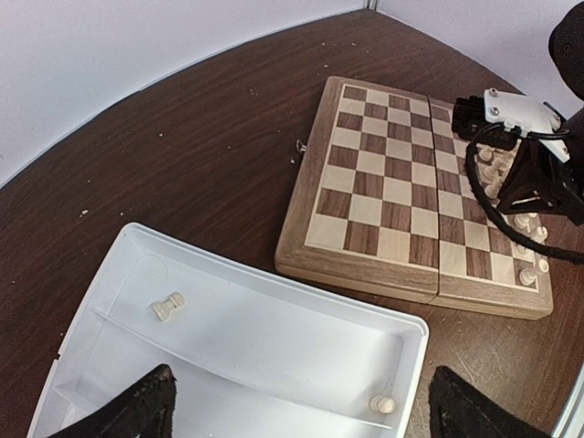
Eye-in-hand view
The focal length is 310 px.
Checking: how far is the surface at (157, 315) from my camera right now (metres)? Digits only.
0.236

Please tell me the depth of the surface at (566, 229) as seen from the camera. In metres, please. Digits only.
0.312

Which is the more distant of the surface at (438, 111) and the surface at (341, 345)?
surface at (438, 111)

How far is the surface at (133, 241) from the surface at (444, 52) (metres)? Digits only.
0.653

Find the depth of the surface at (489, 301). In metres, please. Digits only.
0.237

